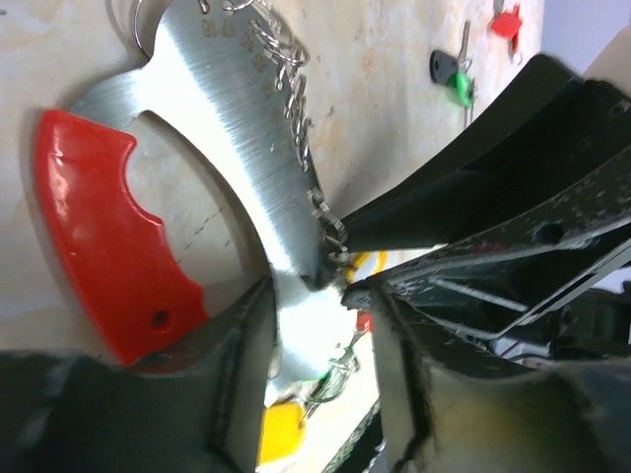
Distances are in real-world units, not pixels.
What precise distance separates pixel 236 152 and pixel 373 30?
11.4 cm

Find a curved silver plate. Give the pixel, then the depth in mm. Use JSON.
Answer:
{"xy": [237, 137], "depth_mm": 126}

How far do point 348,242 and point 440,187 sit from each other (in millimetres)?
47

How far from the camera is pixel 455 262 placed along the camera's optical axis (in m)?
0.141

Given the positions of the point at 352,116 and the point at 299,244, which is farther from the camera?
the point at 352,116

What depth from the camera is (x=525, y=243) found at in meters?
0.134

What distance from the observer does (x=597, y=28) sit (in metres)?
0.568

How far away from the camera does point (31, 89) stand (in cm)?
8.4

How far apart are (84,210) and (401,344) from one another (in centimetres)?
8.1

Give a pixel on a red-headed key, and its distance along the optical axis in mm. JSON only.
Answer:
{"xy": [506, 22], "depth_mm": 350}

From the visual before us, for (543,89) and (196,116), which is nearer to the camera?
(196,116)

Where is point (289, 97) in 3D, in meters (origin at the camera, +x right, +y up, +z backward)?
(-0.012, 0.052, -0.144)

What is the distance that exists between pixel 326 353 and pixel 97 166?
13.1 cm

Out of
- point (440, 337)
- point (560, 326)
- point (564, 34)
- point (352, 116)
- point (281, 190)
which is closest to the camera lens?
point (440, 337)

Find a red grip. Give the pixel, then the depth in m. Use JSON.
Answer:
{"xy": [100, 236], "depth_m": 0.096}

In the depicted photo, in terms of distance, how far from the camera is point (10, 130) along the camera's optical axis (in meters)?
0.082

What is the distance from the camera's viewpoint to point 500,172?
0.557ft

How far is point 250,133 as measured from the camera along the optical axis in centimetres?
13.1

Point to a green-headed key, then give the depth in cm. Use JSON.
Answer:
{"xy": [456, 86], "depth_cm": 28.2}

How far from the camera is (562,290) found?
0.151 m

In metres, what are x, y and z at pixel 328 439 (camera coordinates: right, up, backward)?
(0.005, -0.112, -0.211)
